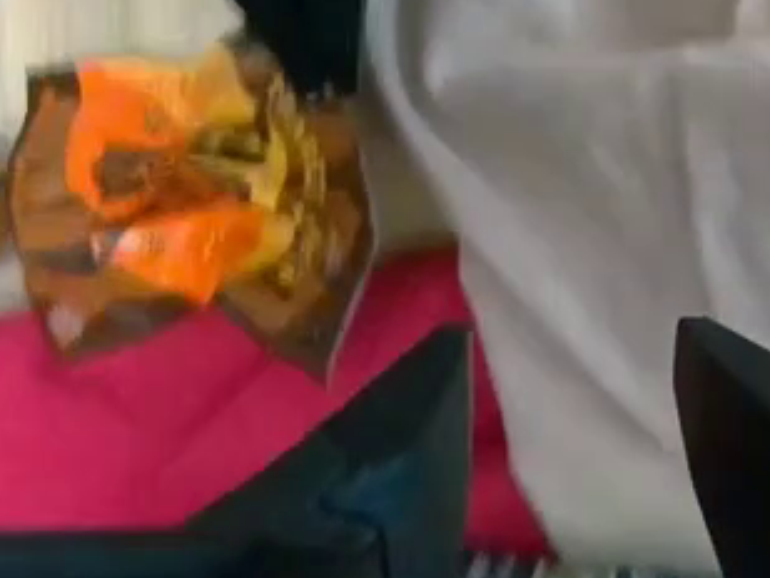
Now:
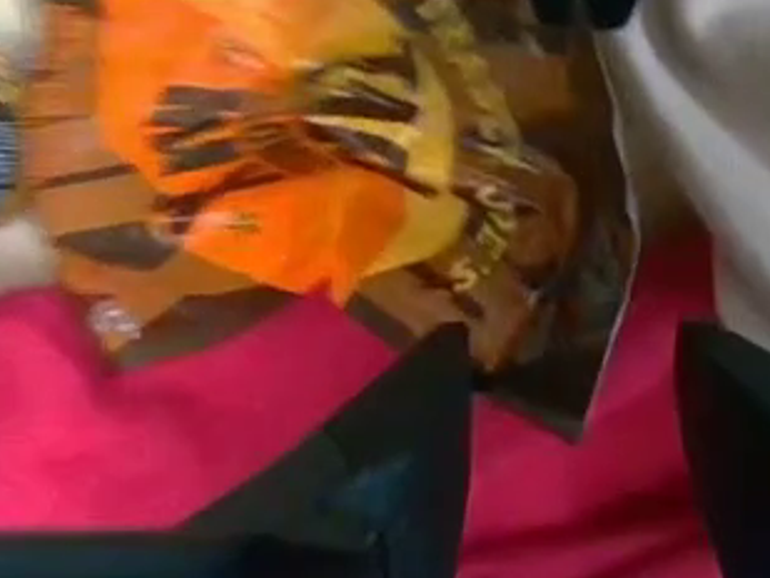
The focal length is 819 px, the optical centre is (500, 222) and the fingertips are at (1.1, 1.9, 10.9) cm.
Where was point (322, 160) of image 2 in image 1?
[206, 193]
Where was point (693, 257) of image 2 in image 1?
[437, 250]
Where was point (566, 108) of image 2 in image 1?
[349, 154]
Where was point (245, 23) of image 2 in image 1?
[167, 97]
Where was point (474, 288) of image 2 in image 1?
[293, 284]
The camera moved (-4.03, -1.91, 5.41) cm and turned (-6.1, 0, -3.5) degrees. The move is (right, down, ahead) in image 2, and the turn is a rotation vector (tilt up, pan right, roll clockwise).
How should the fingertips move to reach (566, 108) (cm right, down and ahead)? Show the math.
Same point in image 1: (349, 154)
Lens distortion: small
Without the rotation = (349, 154) rotated by (6.1, 0, 3.5) degrees = (354, 56)
Parallax in x = 354 - 566 = -212 px
Pixels from centre = 354 - 500 = -146 px
Depth = (focal length * move right - pixels from centre * move ahead) / parallax = (819 * (-4.03) - (-146) * 5.41) / (-212) = (-3300.57 - (-789.86)) / (-212) = -2510.71 / (-212) = 11.8 cm
Right of the camera = (x - centre x) * depth / focal length = (566 - 500) * 11.8 / 819 = 1.0 cm
Down from the camera = (y - centre y) * depth / focal length = (108 - 222) * 11.8 / 819 = -1.6 cm
Offset = (right, down, depth) - fingertips = (1.0, -1.6, 11.8) - (1.1, 1.9, 10.9) = (-0.1, -3.5, 0.9) cm
Between the fingers? no
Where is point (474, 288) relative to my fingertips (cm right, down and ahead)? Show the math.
Same point in image 1: (293, 284)
Lens distortion: small
Without the rotation = (293, 284) rotated by (6.1, 0, 3.5) degrees = (293, 184)
Parallax in x = 293 - 474 = -181 px
Pixels from centre = 293 - 500 = -207 px
Depth = (focal length * move right - pixels from centre * move ahead) / parallax = (819 * (-4.03) - (-207) * 5.41) / (-181) = (-3300.57 - (-1119.87)) / (-181) = -2180.7 / (-181) = 12.0 cm
Right of the camera = (x - centre x) * depth / focal length = (474 - 500) * 12.0 / 819 = -0.4 cm
Down from the camera = (y - centre y) * depth / focal length = (288 - 222) * 12.0 / 819 = 1.0 cm
Offset = (right, down, depth) - fingertips = (-0.4, 1.0, 12.0) - (1.1, 1.9, 10.9) = (-1.5, -0.9, 1.1) cm
Between the fingers? maybe
